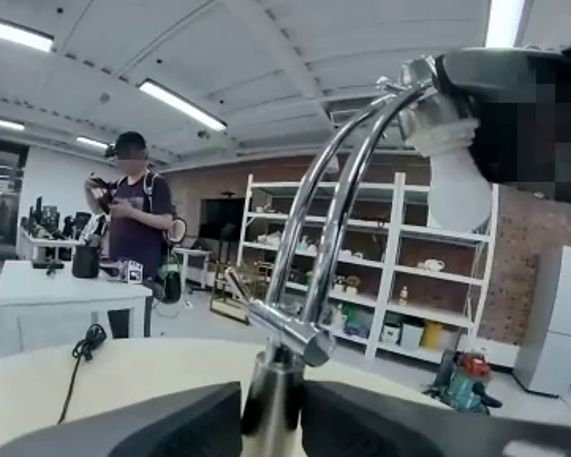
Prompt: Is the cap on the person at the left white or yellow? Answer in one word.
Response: Black.

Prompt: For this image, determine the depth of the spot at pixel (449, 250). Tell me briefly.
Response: The depth of the spot at pixel (449, 250) is 2.70 m.

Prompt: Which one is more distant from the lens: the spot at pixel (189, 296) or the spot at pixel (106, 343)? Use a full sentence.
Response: In this photo, of the spot at pixel (189, 296) and the spot at pixel (106, 343), the more distant one is the spot at pixel (189, 296).

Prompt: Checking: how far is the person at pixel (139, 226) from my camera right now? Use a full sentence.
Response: From the viewpoint of this photo, the person at pixel (139, 226) is 1.26 m away.

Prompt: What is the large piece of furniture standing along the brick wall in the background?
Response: It is a white shelving unit.

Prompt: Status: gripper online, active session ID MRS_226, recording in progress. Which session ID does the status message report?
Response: Session ID MRS_226

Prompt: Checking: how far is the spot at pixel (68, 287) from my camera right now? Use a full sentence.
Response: The distance between the lens and the spot at pixel (68, 287) is 0.73 m.

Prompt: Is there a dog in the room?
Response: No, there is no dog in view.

